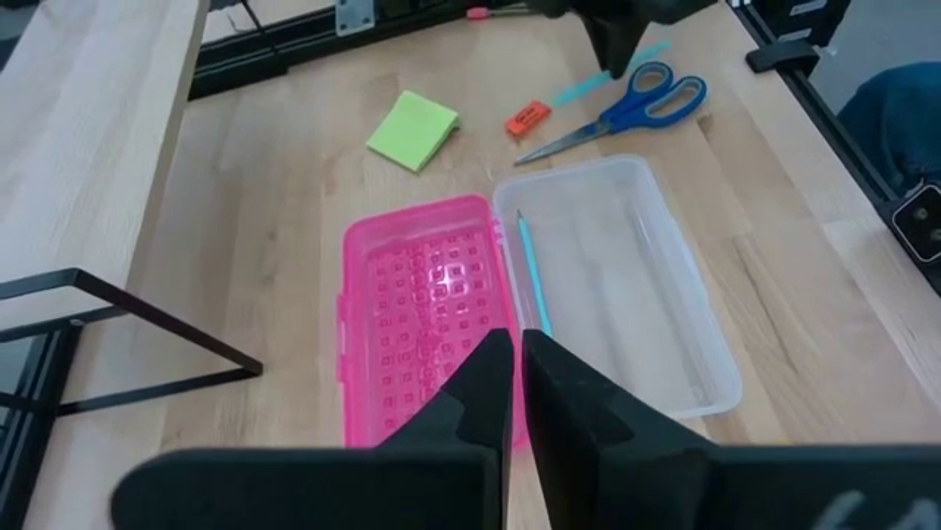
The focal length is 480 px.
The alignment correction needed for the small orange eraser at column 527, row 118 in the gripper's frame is 4.1 centimeters right and 3.4 centimeters up.
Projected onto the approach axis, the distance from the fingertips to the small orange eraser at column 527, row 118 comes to 40.7 centimeters.
